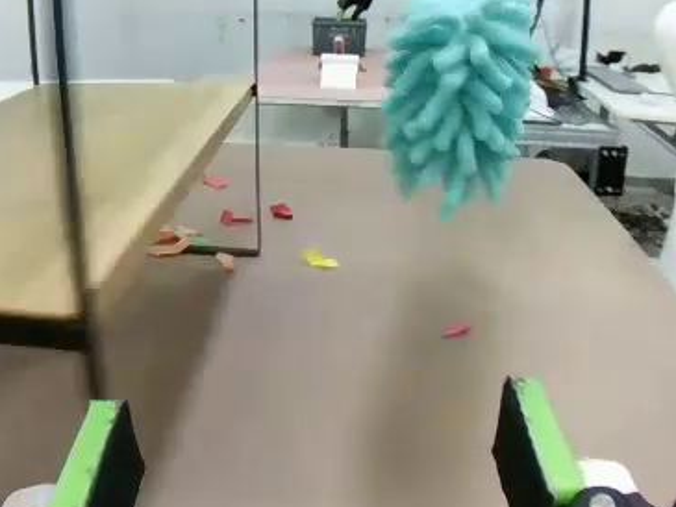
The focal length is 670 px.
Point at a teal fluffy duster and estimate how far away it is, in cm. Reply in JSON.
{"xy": [462, 52], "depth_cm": 25.7}
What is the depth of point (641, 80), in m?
2.080
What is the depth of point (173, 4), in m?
3.324
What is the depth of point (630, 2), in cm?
301.8
